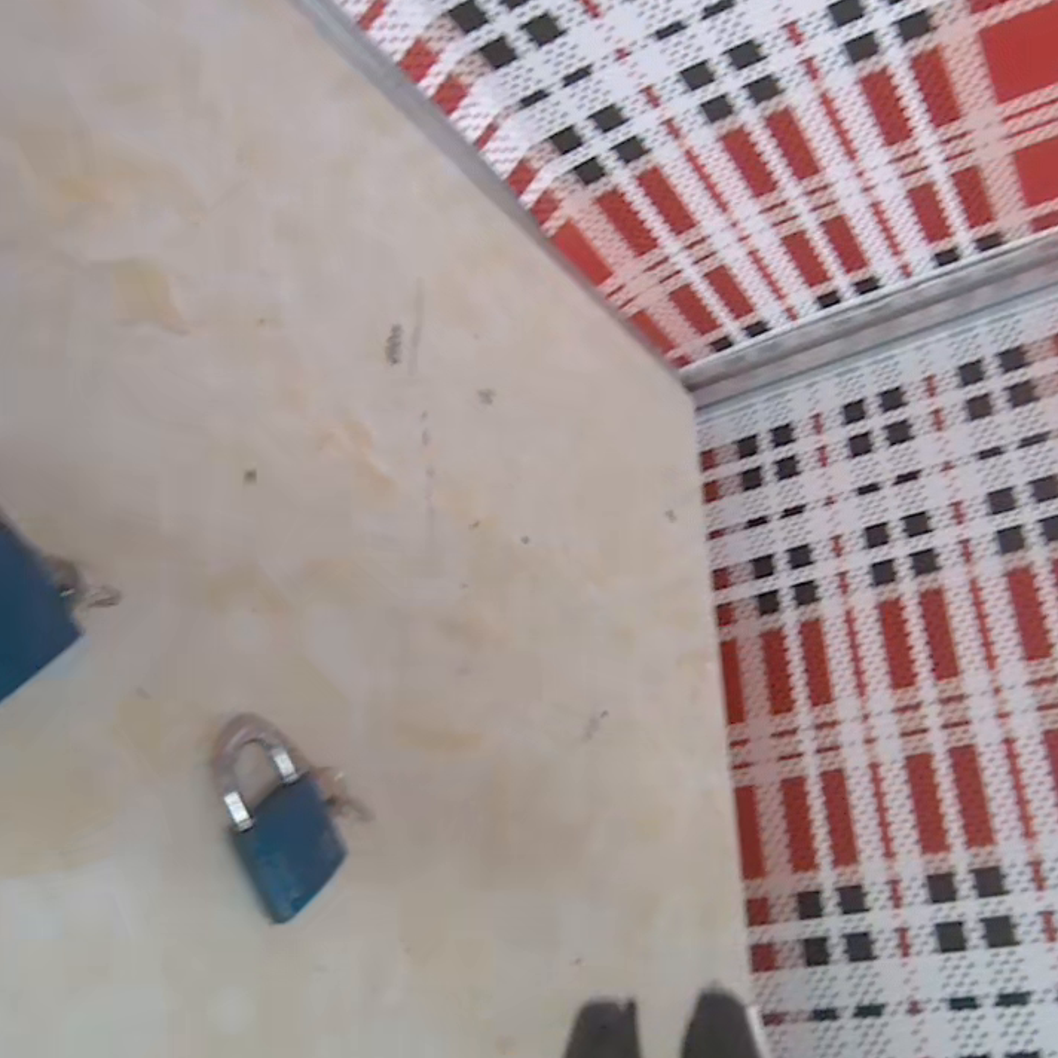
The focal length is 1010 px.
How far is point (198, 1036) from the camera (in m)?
0.326
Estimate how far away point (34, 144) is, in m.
0.355
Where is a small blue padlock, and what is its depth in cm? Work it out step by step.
Location: (284, 829)
Opposite edges: (214, 768), (331, 878)
Span in pixels = sqrt((331 - 214)**2 + (878 - 768)**2) = 161 px
Actual span ~ 5.7 cm
Distance from the camera = focal length * actual span / span in pixels = 1010 * 5.7 / 161 = 35.8 cm
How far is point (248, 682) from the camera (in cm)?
37.9
